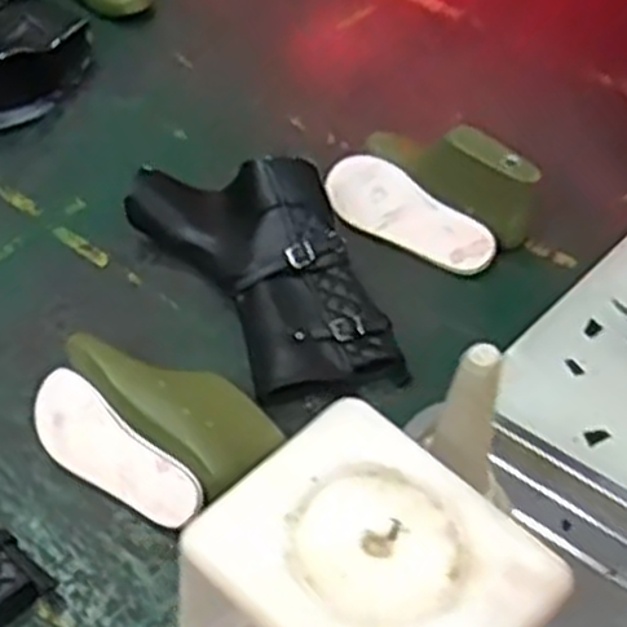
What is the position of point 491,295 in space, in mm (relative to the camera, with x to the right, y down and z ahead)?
(155, -12, 884)

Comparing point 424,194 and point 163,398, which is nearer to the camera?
point 163,398

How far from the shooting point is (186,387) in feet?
2.389

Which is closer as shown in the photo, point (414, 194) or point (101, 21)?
point (414, 194)

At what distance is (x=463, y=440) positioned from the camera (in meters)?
0.543

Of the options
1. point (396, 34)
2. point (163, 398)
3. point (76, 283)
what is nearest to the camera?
point (163, 398)

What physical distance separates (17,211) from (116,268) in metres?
0.138

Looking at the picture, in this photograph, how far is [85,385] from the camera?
28.83 inches

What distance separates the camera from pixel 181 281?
870mm

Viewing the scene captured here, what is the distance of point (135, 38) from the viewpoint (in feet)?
3.683

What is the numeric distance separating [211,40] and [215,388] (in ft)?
1.628

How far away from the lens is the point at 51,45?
1.017 meters

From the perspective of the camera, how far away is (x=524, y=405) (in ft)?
2.409

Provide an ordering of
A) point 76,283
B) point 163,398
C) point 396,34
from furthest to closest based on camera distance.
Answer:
point 396,34 > point 76,283 > point 163,398

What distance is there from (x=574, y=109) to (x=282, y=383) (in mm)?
566

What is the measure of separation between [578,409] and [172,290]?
14.06 inches

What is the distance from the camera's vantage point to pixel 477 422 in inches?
21.00

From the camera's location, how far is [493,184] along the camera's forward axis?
0.888 metres

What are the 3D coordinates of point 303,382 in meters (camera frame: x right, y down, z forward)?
(-0.009, 0.056, 0.776)

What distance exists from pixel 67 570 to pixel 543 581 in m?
0.366

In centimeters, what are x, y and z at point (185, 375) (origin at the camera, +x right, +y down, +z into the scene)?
(-9.9, 4.8, 73.8)

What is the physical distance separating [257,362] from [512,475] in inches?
8.94
